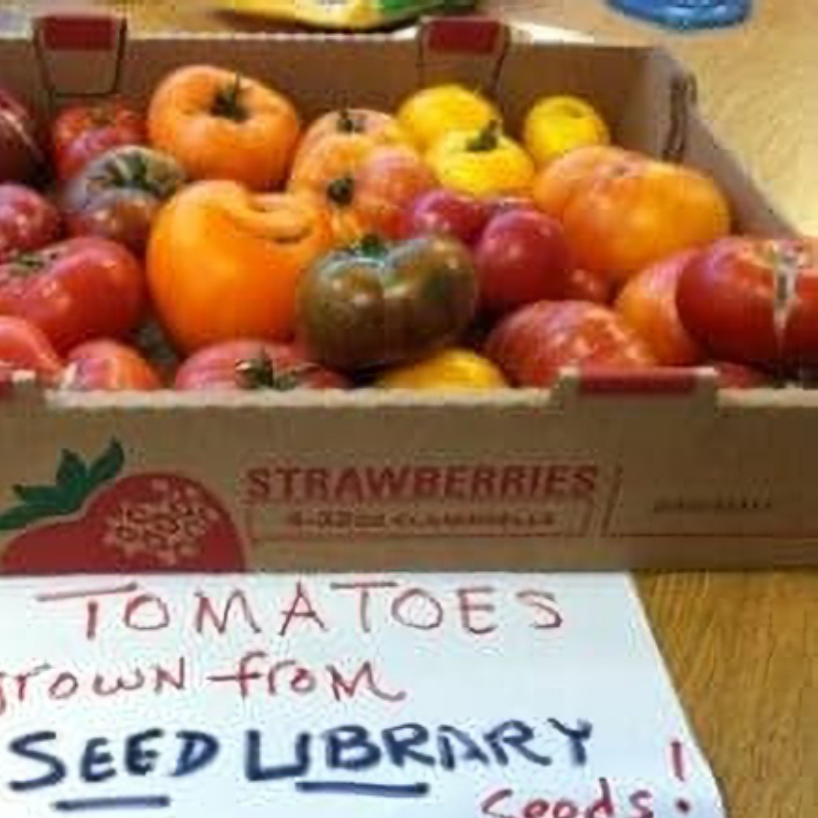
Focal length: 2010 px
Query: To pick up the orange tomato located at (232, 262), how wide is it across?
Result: 8.5 centimetres.
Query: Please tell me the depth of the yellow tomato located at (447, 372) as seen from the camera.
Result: 86.9 centimetres.
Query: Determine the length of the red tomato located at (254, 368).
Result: 7.3 centimetres.
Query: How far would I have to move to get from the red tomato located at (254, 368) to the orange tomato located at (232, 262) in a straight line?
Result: 9.1 centimetres.
